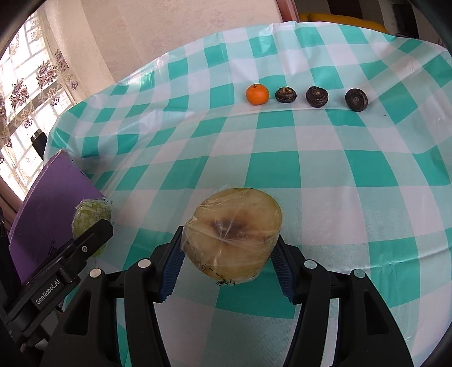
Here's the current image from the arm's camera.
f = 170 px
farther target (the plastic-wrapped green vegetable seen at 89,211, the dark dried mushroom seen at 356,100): the dark dried mushroom
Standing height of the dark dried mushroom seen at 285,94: 24 mm
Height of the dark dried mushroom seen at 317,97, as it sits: 27 mm
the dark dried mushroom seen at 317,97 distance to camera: 233 mm
